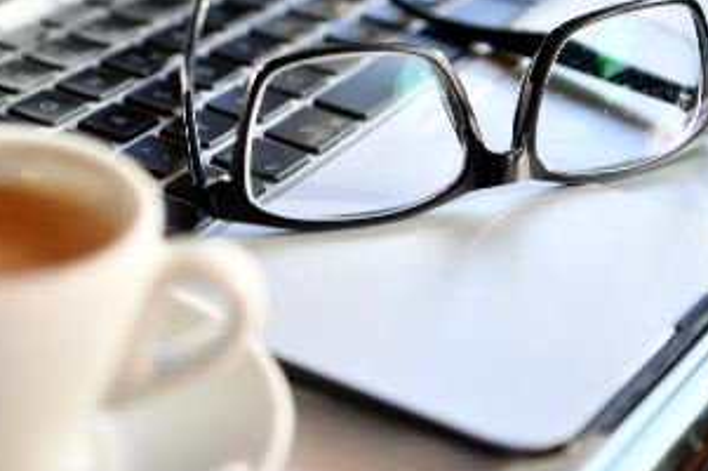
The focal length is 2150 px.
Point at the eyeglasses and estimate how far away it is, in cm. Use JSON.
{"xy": [426, 111], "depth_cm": 52.4}
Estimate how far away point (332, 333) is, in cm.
45.0
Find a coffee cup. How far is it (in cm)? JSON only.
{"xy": [5, 316], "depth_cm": 37.8}
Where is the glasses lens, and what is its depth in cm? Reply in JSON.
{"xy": [356, 137], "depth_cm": 52.0}
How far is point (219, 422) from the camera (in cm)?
41.8
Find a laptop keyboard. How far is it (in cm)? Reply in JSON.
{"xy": [269, 17], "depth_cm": 58.5}
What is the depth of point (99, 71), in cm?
54.6
